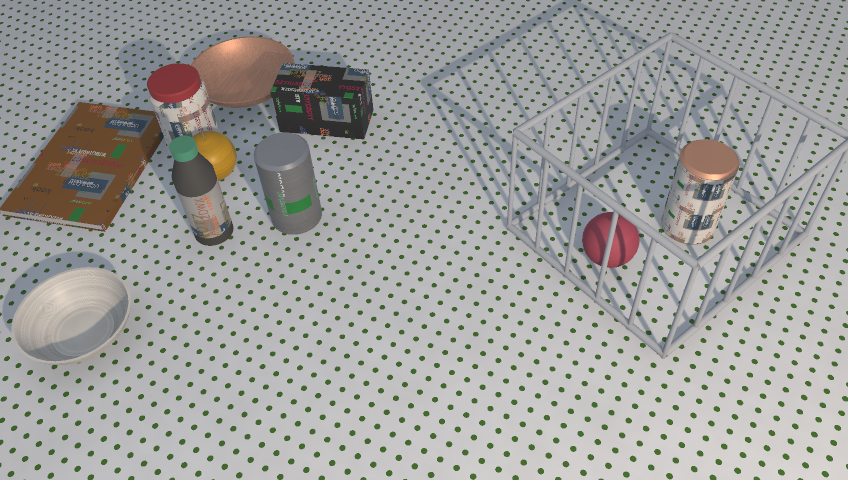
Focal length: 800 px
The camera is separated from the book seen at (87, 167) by 1093 millimeters.
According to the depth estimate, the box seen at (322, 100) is 1083 millimeters from the camera.
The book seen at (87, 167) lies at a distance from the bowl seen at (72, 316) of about 246 millimeters.
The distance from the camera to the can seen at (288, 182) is 942 millimeters.
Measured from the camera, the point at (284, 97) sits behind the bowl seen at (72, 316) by 147 millimeters.
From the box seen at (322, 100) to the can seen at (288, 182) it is 188 millimeters.
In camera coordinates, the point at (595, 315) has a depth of 922 millimeters.
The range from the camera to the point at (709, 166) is 899 millimeters.
